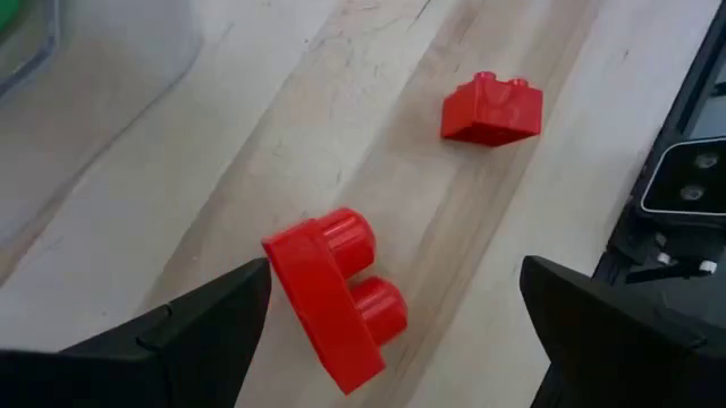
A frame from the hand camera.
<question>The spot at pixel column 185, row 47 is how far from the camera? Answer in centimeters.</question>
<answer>13.7</answer>
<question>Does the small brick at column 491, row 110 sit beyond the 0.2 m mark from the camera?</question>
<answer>No</answer>
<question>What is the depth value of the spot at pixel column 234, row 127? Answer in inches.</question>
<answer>5.6</answer>
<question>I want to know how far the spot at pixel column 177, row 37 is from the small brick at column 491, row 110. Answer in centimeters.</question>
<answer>12.3</answer>
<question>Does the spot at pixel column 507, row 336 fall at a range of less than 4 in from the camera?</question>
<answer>No</answer>
